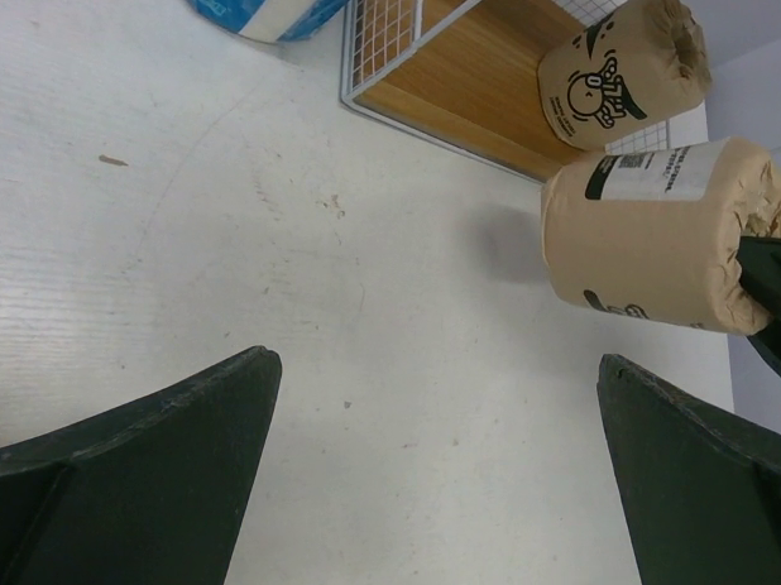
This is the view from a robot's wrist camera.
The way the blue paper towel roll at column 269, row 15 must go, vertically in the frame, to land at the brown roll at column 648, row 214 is down.
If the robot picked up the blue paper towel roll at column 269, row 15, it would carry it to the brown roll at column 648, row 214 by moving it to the right in the frame.
